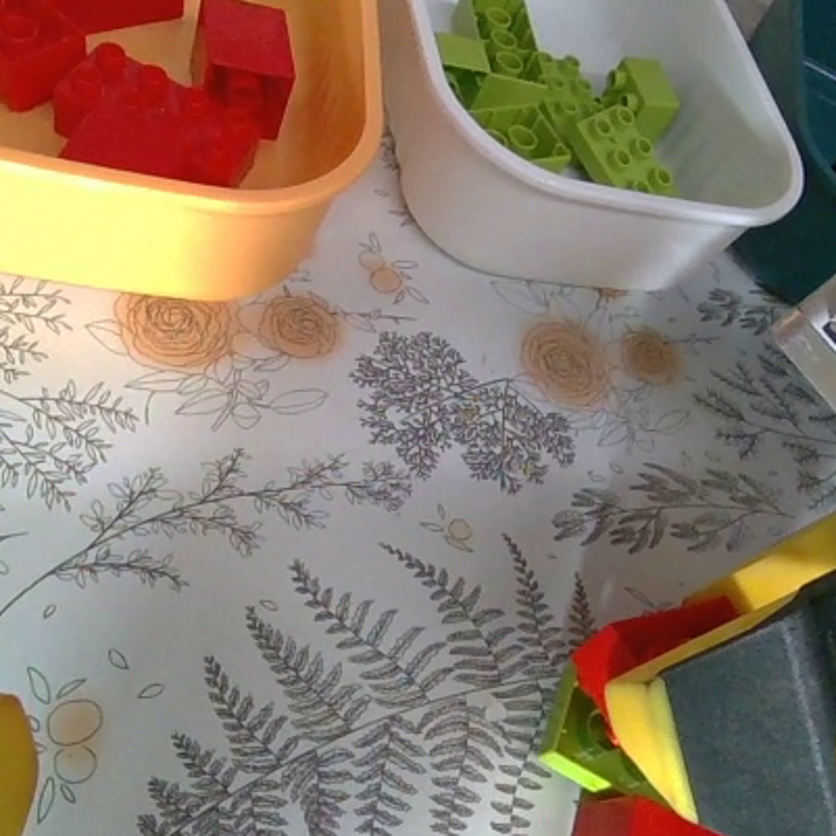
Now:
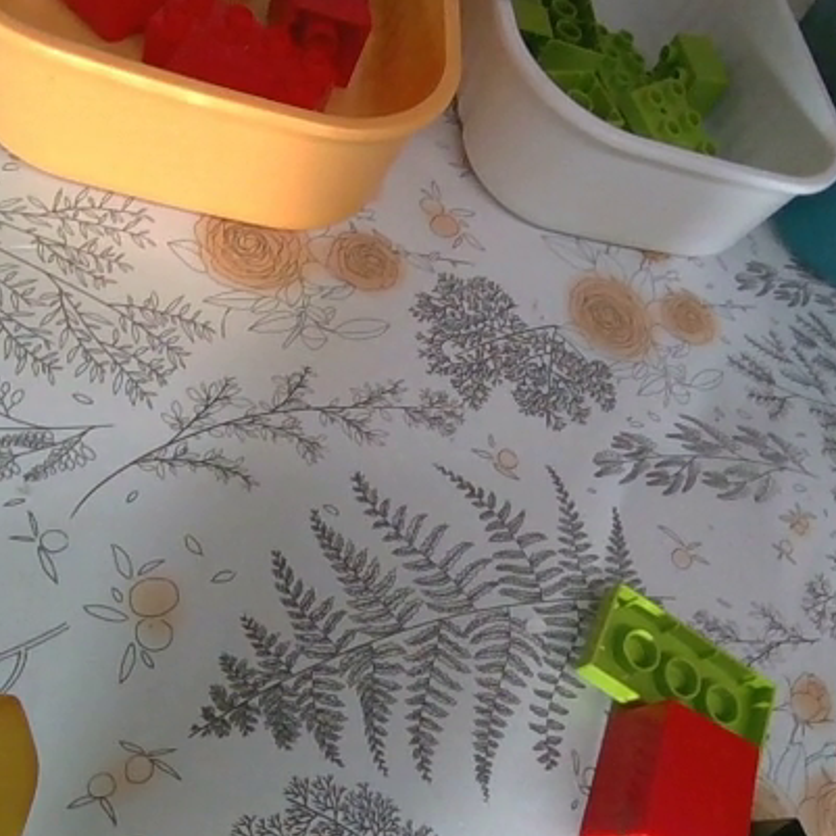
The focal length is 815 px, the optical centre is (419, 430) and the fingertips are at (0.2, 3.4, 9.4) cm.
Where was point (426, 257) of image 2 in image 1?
[366, 316]
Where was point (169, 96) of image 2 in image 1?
[69, 186]
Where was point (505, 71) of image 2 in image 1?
[434, 119]
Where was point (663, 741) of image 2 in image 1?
out of view
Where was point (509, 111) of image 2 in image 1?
[443, 158]
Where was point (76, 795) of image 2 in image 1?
out of view
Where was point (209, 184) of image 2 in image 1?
[125, 264]
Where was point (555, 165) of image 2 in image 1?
[495, 212]
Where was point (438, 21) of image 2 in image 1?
[359, 73]
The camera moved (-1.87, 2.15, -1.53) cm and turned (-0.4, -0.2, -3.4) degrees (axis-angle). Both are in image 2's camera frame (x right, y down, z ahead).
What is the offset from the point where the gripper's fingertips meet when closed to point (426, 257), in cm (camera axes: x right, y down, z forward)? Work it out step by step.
In image 1: (366, 316)
Lens distortion: small
Without the rotation = (366, 316) rotated by (0.4, 0.2, 3.4) degrees = (376, 307)
Disparity in x = 376 - 426 = -50 px
Pixels from centre = 376 - 419 = -43 px
Depth = (focal length * move right - pixels from centre * move ahead) / disparity = (815 * (-1.87) - (-43) * (-1.53)) / (-50) = (-1524.05 - 65.79) / (-50) = -1589.84 / (-50) = 31.8 cm
Right of the camera = (x - centre x) * depth / focal length = (426 - 419) * 31.8 / 815 = 0.3 cm
Down from the camera = (y - centre y) * depth / focal length = (257 - 430) * 31.8 / 815 = -6.8 cm
Offset = (right, down, depth) - fingertips = (0.3, -6.8, 31.8) - (0.2, 3.4, 9.4) = (0.1, -10.2, 22.4) cm
Is that point where the fingertips would close? no
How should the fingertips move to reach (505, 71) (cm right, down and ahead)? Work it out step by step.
In image 1: (434, 119)
Lens distortion: small
Without the rotation = (434, 119) rotated by (0.4, 0.2, 3.4) degrees = (456, 114)
Disparity in x = 456 - 505 = -49 px
Pixels from centre = 456 - 419 = 37 px
Depth = (focal length * move right - pixels from centre * move ahead) / disparity = (815 * (-1.87) - 37 * (-1.53)) / (-49) = (-1524.05 - (-56.61)) / (-49) = -1467.44 / (-49) = 29.9 cm
Right of the camera = (x - centre x) * depth / focal length = (505 - 419) * 29.9 / 815 = 3.2 cm
Down from the camera = (y - centre y) * depth / focal length = (71 - 430) * 29.9 / 815 = -13.2 cm
Offset = (right, down, depth) - fingertips = (3.2, -13.2, 29.9) - (0.2, 3.4, 9.4) = (3.0, -16.6, 20.5) cm
Is that point where the fingertips would close? no
